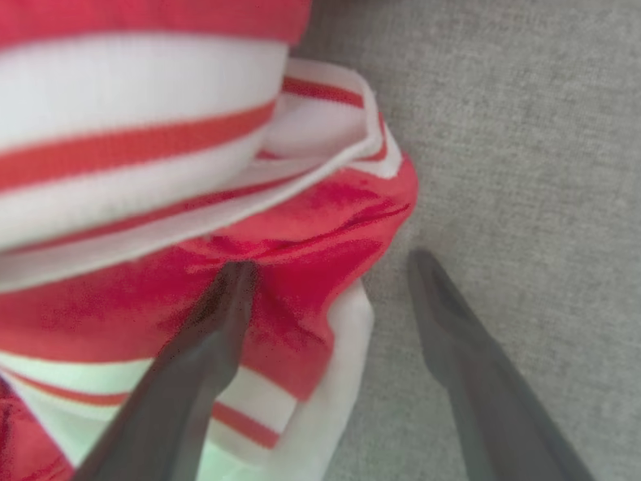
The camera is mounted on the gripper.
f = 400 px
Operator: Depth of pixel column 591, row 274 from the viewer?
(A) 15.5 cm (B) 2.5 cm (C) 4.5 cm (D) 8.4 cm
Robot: D
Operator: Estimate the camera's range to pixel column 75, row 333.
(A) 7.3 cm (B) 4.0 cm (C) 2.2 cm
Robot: A
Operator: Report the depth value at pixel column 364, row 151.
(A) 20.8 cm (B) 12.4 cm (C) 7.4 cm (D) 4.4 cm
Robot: C
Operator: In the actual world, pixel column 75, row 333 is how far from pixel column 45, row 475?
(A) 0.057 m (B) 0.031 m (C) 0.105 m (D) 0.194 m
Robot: A
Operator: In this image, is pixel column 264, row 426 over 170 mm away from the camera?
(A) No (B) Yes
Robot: A
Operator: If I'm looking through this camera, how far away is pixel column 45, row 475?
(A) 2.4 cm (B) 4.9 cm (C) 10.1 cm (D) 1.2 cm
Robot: C
